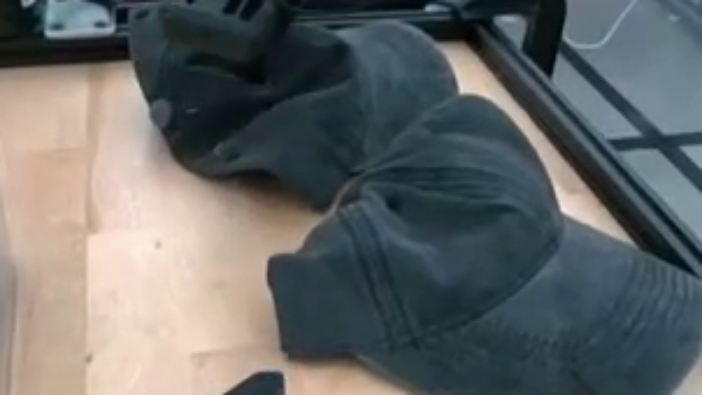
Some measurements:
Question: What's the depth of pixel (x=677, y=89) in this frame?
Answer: 2477 mm

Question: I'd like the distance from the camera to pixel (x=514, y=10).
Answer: 631 mm

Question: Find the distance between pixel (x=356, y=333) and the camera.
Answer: 329 mm

